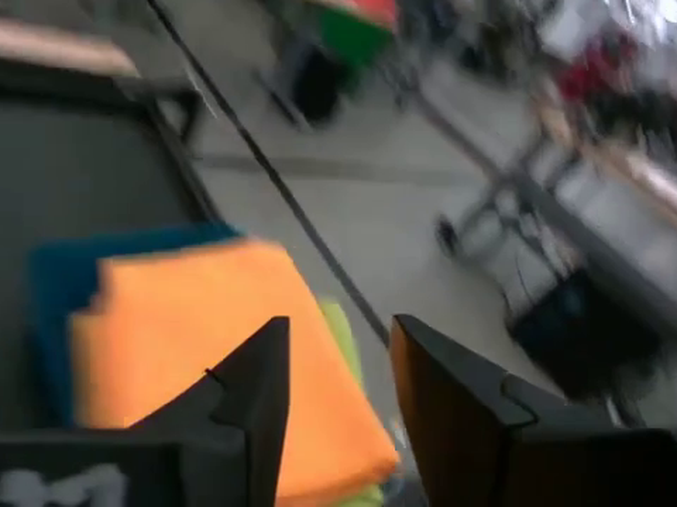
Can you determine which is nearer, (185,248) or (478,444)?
(478,444)

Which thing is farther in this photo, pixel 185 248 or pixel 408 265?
pixel 408 265

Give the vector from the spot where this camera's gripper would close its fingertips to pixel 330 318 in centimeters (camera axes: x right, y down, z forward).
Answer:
(-0.6, 2.8, 22.0)

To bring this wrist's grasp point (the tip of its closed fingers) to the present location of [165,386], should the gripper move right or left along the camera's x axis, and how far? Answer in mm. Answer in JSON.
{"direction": "left", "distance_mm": 98}

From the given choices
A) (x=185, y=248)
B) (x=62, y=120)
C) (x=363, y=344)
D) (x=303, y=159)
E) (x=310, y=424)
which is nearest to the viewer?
(x=310, y=424)

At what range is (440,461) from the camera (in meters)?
0.080

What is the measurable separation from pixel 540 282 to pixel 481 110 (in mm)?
1898

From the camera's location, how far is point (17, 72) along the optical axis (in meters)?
0.486

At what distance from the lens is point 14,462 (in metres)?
0.033

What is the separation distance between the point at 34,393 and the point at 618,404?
6.621 ft

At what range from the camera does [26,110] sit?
46.7cm

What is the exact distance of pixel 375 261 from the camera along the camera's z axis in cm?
190.9

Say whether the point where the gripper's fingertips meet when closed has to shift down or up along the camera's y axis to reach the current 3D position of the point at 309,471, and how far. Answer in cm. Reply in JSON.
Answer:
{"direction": "down", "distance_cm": 9.5}

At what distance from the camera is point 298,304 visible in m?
0.320

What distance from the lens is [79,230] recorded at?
15.59 inches

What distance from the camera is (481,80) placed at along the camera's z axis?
3630 millimetres

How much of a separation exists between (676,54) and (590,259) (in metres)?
1.403

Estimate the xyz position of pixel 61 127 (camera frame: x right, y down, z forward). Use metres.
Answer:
(-0.307, -0.140, 0.478)

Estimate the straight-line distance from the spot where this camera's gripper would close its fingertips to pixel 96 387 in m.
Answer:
0.197

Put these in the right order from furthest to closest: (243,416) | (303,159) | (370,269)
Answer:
(303,159) → (370,269) → (243,416)

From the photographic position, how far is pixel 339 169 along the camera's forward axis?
7.737ft

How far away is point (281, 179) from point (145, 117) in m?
1.476

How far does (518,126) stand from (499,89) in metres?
0.315

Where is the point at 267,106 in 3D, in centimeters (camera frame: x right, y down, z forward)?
(-39.9, -81.8, 251.7)

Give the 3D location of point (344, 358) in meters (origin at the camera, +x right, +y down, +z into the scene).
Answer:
(0.003, 0.068, 0.297)

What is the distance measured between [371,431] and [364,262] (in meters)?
1.613

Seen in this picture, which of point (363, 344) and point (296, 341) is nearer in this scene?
point (296, 341)
